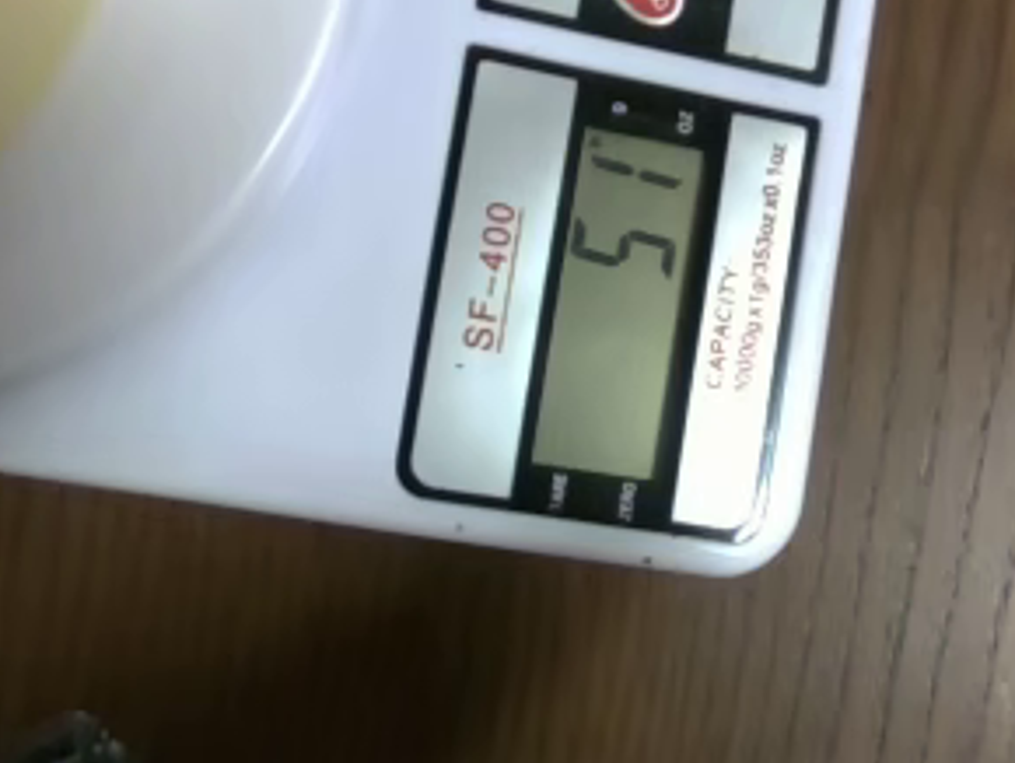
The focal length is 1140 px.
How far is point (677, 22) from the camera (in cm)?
17.8
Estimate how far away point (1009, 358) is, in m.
0.20
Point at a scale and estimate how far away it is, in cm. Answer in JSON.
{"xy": [383, 260], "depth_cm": 16.7}
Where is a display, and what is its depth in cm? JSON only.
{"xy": [624, 267], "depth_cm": 17.5}
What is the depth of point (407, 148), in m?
0.17
